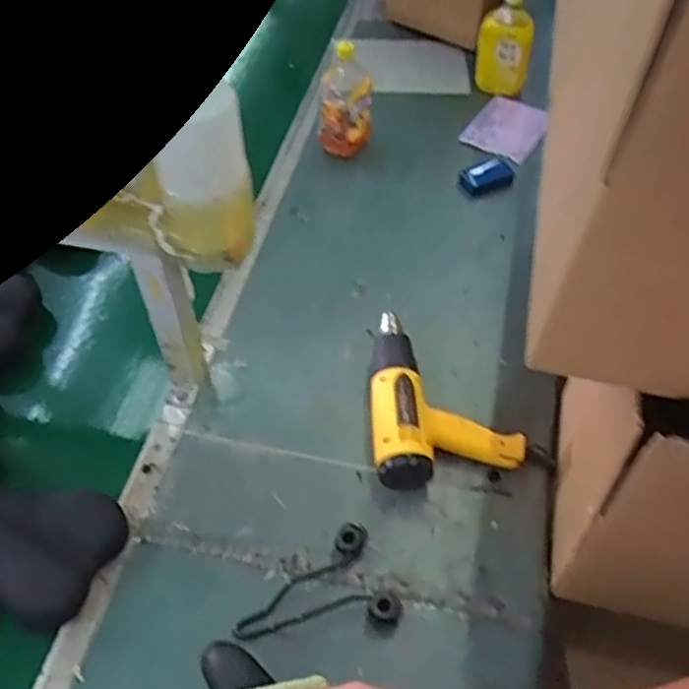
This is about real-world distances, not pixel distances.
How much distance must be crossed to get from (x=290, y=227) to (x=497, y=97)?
2.091 feet

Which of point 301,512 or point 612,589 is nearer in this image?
point 612,589

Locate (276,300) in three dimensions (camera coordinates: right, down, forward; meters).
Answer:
(-0.108, -0.069, 1.100)

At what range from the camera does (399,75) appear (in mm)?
1761

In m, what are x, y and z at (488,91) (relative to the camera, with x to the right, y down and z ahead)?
(0.326, -0.573, 1.575)

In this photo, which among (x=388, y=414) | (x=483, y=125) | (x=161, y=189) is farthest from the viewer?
(x=483, y=125)

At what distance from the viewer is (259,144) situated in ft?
7.12

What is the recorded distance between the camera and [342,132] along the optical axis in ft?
4.43

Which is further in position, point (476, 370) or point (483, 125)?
point (483, 125)

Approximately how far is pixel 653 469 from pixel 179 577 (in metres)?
0.55

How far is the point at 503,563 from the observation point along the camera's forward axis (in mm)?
859

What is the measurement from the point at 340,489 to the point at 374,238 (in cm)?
52.6

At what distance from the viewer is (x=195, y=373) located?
3.257 ft

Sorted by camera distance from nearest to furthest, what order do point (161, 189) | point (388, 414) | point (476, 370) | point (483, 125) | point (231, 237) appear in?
point (161, 189) < point (231, 237) < point (388, 414) < point (476, 370) < point (483, 125)

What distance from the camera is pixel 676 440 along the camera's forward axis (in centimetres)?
57.1

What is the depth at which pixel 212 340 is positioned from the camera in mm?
1027

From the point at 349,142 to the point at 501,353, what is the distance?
0.57 meters

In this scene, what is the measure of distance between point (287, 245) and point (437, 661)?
69.0 cm

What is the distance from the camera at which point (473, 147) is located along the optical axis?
1432 millimetres

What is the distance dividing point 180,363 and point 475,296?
47.5 centimetres

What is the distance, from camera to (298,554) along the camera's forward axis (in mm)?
864

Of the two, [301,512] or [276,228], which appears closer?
[301,512]

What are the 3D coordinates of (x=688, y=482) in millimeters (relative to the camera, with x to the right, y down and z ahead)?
(297, 119, 602)
